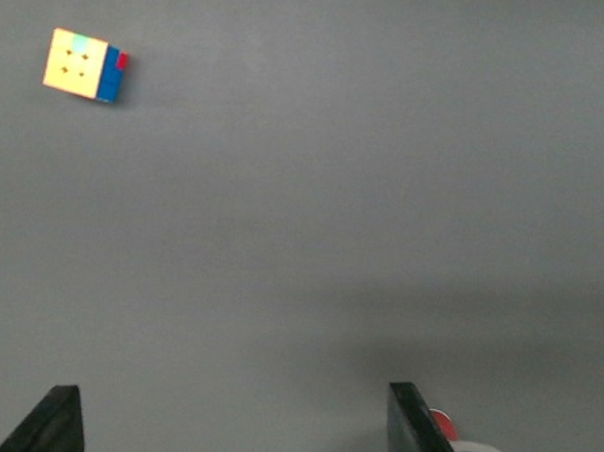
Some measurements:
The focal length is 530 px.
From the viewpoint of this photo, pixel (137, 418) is 0.622 m away.
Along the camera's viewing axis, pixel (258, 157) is 0.573 m out.
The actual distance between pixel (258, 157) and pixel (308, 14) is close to 0.160 m.
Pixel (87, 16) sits 0.551 m from the camera.
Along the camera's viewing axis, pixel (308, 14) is 0.550 m out.
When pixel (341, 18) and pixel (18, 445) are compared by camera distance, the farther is pixel (341, 18).
